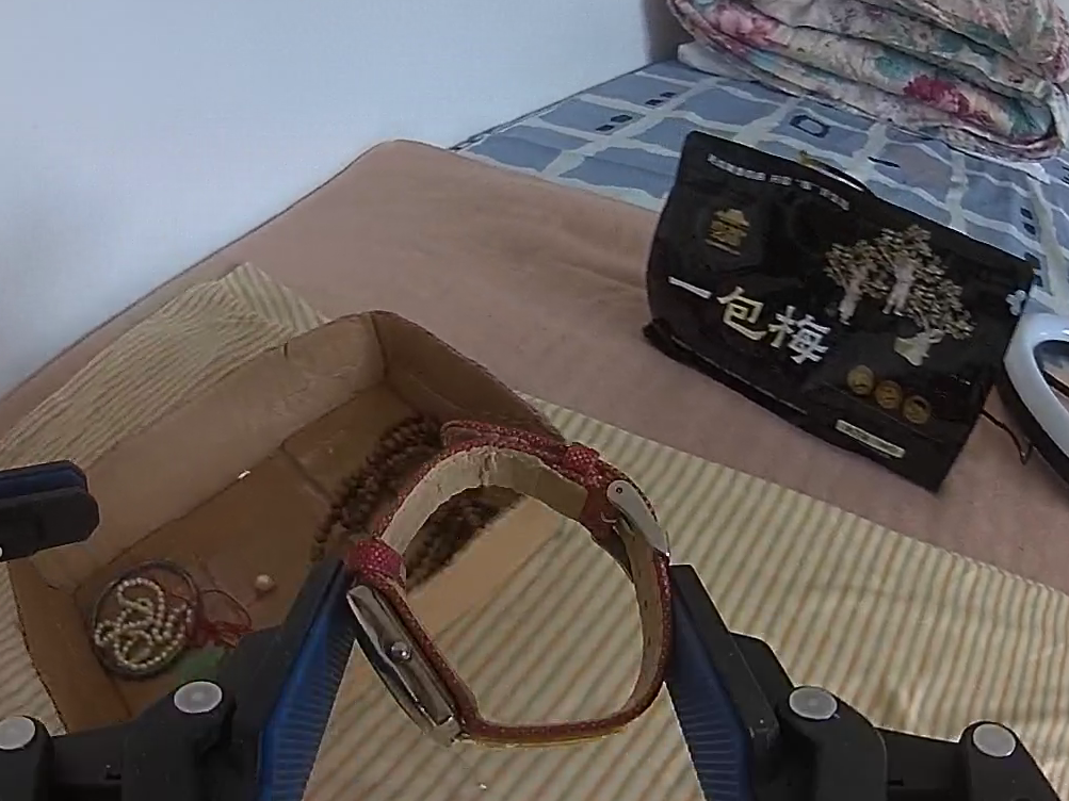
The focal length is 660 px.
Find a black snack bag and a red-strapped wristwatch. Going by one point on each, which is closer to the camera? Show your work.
Black snack bag: pixel (849, 312), depth ~ 34.2 cm
Red-strapped wristwatch: pixel (565, 476), depth ~ 12.2 cm
Compare the depths: 12.2 < 34.2
Closer to the camera: red-strapped wristwatch
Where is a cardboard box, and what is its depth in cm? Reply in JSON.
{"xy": [227, 486], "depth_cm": 36.2}
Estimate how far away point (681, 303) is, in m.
0.412
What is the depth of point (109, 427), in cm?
40.3
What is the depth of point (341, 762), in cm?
24.9
